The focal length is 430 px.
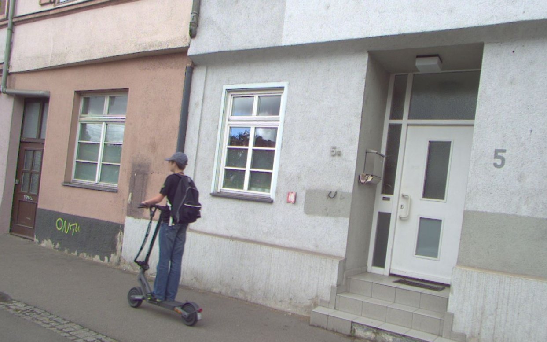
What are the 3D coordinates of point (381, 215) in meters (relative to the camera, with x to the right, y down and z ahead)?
(1.58, 0.62, 6.26)

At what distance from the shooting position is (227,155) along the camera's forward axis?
6.93 meters

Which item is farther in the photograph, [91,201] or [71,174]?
[71,174]

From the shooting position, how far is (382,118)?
6261mm

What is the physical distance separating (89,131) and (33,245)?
254 centimetres

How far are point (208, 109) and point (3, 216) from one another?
6.06 metres

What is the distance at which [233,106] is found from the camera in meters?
7.02

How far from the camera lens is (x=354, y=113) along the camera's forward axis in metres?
5.74

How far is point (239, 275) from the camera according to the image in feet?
20.3

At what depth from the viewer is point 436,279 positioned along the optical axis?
5.77 meters

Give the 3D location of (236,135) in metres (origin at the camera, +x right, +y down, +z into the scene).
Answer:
(-0.61, -0.55, 7.17)

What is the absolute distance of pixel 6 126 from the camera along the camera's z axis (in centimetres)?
1003

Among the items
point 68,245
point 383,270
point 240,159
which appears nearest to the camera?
point 383,270

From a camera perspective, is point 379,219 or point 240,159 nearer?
point 379,219

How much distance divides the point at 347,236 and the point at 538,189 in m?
2.19

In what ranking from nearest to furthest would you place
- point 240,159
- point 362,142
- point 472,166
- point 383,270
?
point 472,166
point 362,142
point 383,270
point 240,159

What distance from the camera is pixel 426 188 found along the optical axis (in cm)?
598

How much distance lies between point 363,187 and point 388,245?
197 cm

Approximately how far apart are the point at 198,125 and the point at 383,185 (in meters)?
3.09

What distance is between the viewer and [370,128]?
595 cm

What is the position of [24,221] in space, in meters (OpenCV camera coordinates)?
(-5.63, 1.11, 9.81)

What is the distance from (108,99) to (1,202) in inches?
148
